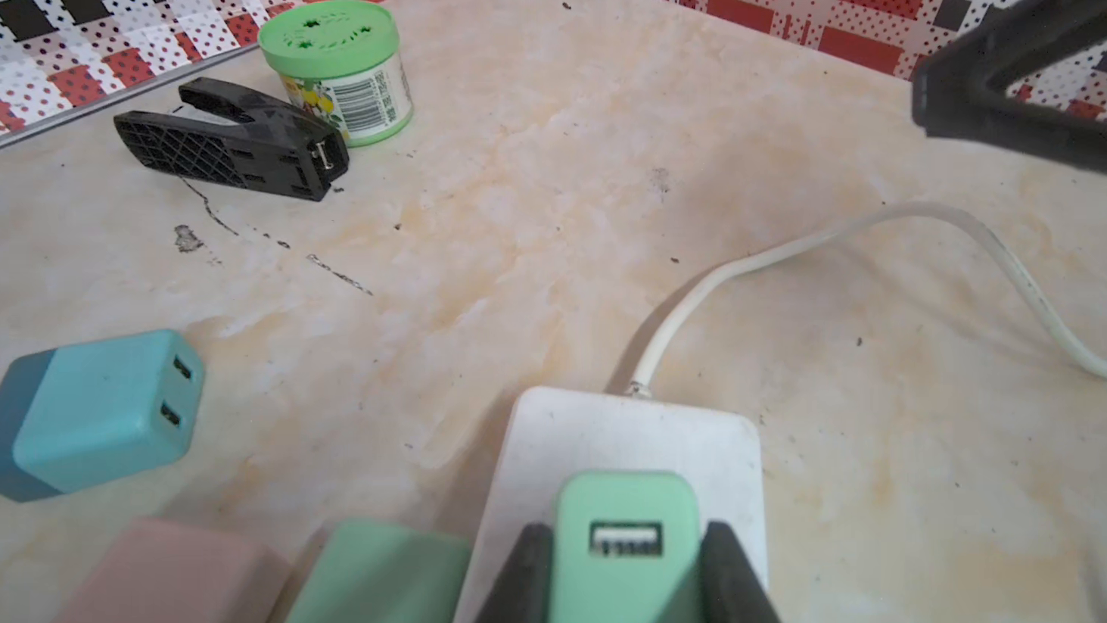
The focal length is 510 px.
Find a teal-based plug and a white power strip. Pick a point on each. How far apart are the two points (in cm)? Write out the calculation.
Teal-based plug: at (92, 409), depth ≈ 15.9 cm
White power strip: at (571, 431), depth ≈ 15.6 cm
Difference in the image plane ≈ 15.0 cm
Depth difference = 15.9 − 15.6 = 0.3 cm
Distance = √(difference in the image plane² + depth difference²) = √(15.0² + 0.3²) = 15.0 cm
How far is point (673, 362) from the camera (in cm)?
20.8
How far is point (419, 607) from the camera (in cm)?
12.8
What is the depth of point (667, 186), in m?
0.280
